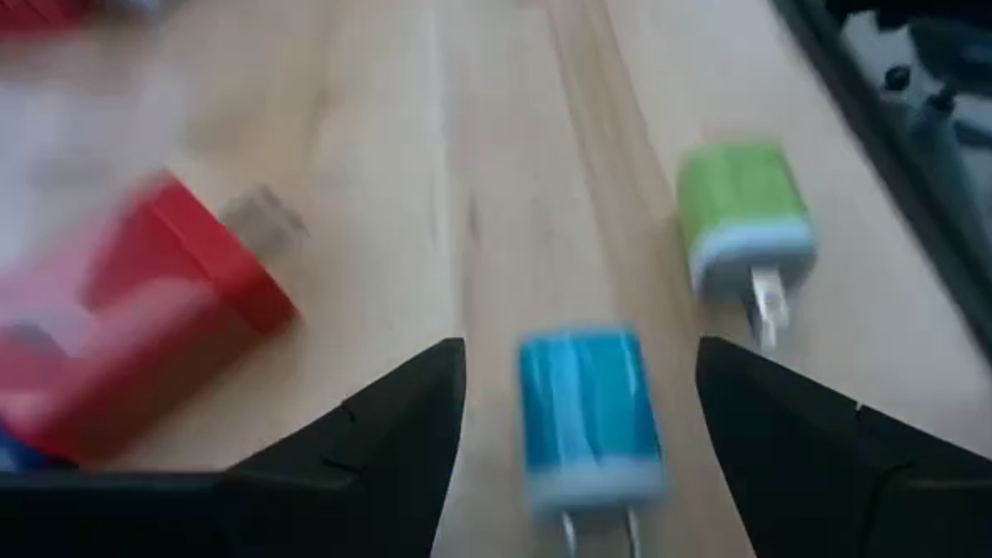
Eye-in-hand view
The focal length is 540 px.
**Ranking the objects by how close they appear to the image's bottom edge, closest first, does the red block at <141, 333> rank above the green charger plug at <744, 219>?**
yes

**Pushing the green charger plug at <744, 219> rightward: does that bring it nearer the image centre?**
no

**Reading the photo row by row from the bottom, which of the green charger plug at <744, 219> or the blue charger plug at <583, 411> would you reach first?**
the blue charger plug

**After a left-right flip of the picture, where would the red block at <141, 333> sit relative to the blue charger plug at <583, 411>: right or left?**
right

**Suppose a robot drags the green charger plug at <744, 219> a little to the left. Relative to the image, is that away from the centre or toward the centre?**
toward the centre

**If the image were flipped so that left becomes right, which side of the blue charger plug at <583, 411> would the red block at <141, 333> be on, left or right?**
right

